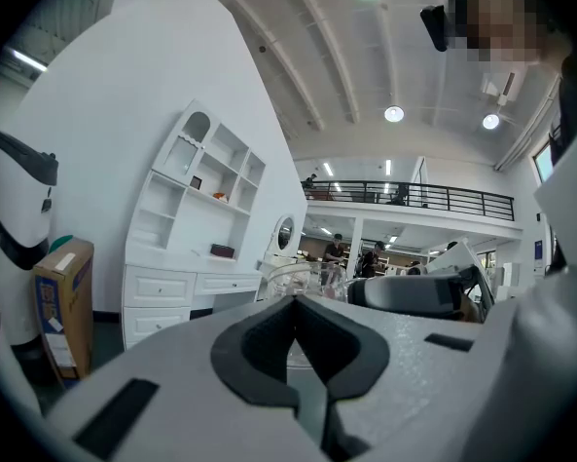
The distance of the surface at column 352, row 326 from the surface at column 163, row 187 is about 1.48 m.
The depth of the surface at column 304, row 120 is 3.82 m.
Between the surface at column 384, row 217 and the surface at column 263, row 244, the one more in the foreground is the surface at column 263, row 244.
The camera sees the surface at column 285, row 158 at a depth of 2.25 m.
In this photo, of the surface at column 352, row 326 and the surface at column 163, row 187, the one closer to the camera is the surface at column 352, row 326.
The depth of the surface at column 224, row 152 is 1.37 m.
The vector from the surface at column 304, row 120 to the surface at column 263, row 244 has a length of 4.05 m.
